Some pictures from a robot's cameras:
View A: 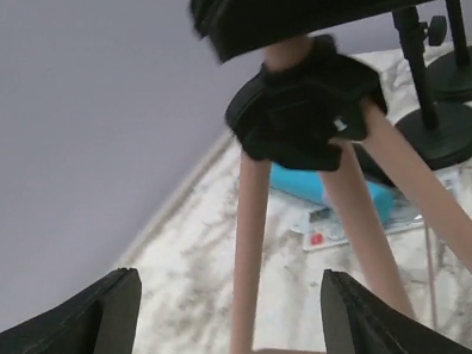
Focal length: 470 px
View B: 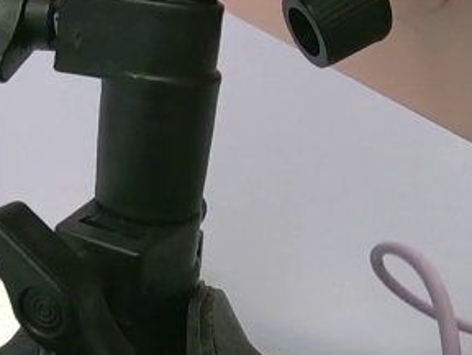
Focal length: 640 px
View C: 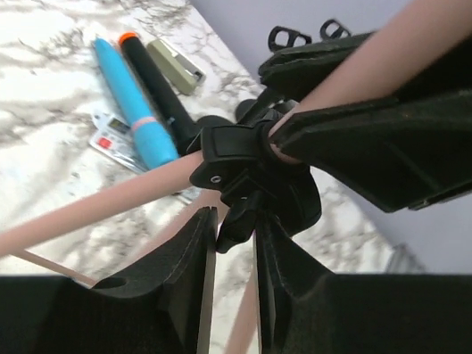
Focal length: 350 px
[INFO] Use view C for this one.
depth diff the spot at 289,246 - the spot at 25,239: -9.0 cm
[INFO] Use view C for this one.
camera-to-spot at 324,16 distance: 64.9 cm
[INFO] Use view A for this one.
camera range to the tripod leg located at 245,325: 24.4 cm
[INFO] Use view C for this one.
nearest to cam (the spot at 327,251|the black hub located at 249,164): The black hub located at 249,164
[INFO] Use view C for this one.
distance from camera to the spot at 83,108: 46.3 cm
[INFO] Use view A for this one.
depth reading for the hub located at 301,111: 17.1 cm
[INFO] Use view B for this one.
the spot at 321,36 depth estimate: 12.7 cm
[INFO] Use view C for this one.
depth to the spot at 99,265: 37.1 cm
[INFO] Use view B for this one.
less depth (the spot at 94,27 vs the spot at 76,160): The spot at 94,27
